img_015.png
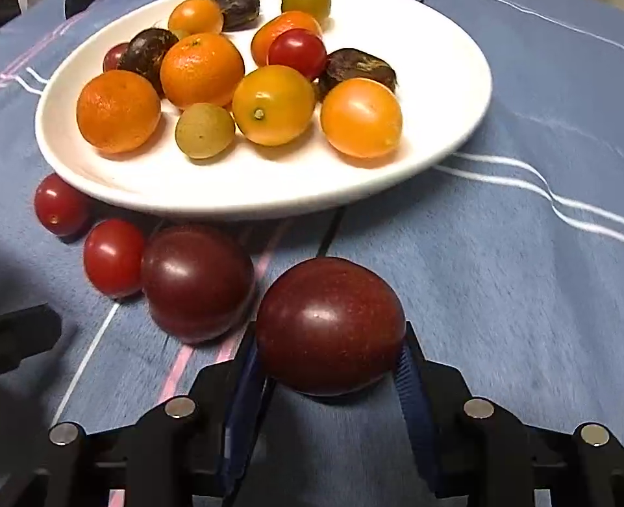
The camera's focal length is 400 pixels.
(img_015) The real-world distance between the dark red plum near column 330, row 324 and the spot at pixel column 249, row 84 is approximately 12 cm.
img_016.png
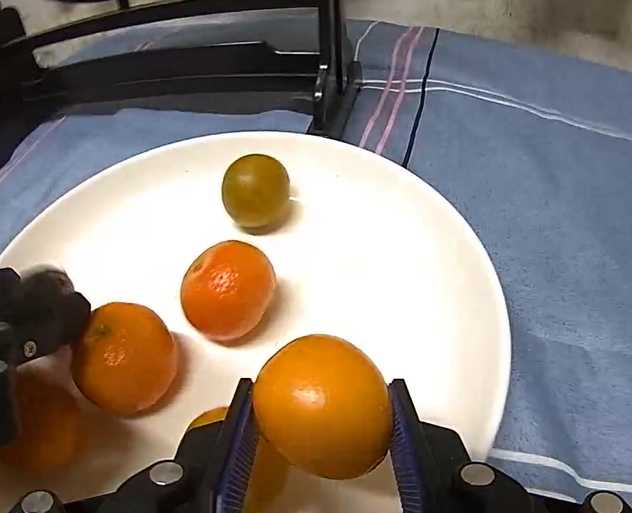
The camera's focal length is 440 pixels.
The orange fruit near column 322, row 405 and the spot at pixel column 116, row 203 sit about 21 cm from each other.
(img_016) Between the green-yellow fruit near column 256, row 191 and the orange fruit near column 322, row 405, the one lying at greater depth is the green-yellow fruit.
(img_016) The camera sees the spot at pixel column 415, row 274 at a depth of 20 cm.
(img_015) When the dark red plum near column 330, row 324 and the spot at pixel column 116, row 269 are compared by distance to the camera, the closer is the dark red plum near column 330, row 324.
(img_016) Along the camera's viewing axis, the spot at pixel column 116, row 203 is 25 cm out.
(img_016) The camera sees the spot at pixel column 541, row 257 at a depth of 22 cm.
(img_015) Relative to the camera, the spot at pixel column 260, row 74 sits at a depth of 16 cm.
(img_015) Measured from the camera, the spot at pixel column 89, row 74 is 21 cm away.
